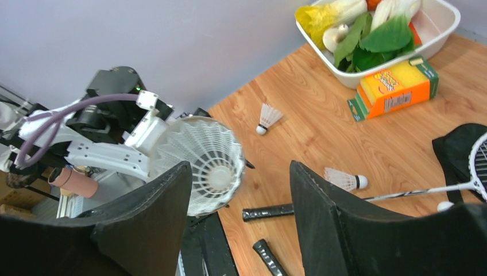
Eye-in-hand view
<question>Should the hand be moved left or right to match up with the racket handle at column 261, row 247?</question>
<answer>Looks like right.</answer>
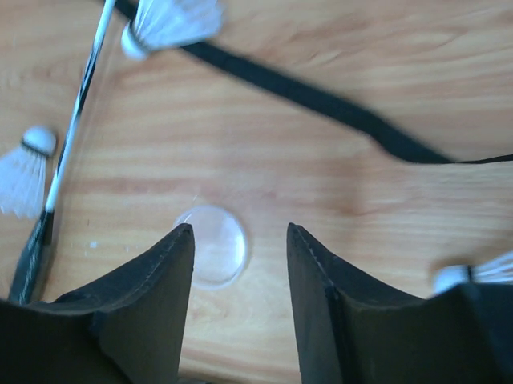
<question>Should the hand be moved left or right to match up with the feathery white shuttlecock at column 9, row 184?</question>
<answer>Looks like left.</answer>
